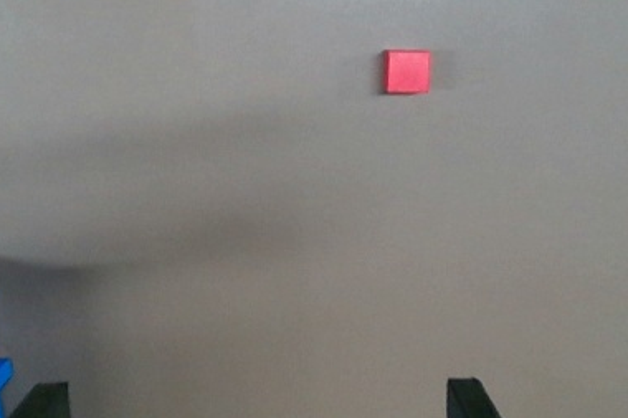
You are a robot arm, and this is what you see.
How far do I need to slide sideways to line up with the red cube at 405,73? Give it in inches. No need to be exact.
right by 4
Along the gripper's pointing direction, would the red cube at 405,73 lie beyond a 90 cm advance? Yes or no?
No.
